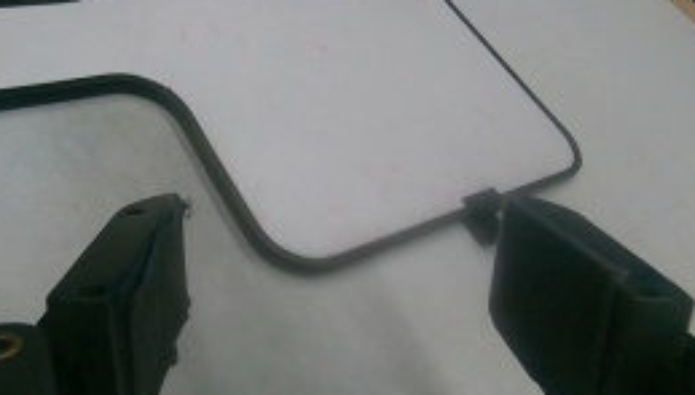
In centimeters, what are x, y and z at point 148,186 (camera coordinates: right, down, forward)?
(-5.7, -0.3, 16.3)

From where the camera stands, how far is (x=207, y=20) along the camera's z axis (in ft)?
0.694

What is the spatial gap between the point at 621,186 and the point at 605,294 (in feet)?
0.658

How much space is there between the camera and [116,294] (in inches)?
2.64

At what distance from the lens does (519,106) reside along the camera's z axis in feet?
0.852

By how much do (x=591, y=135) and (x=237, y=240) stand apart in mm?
185

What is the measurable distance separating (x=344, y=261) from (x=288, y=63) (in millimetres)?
83

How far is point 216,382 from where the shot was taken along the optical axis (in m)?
0.138

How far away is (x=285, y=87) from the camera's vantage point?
0.206m

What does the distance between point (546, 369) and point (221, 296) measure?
88 mm

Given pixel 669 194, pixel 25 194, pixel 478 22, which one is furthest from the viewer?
pixel 478 22

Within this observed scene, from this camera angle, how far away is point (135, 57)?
0.186 m

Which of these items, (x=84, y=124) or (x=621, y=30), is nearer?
(x=84, y=124)

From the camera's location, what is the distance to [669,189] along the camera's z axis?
276 mm

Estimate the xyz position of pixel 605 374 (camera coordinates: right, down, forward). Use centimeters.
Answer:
(3.4, 2.3, 7.9)

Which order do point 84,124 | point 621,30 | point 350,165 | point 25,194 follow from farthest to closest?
point 621,30, point 350,165, point 84,124, point 25,194

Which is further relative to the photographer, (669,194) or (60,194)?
(669,194)

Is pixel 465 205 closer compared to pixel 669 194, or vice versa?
pixel 465 205

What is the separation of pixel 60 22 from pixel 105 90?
0.030 metres

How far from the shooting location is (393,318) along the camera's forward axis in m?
0.171

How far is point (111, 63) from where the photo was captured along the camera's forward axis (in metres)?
0.180

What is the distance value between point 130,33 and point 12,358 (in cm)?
15.5

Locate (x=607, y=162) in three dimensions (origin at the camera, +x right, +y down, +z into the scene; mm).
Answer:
(114, -15, 269)
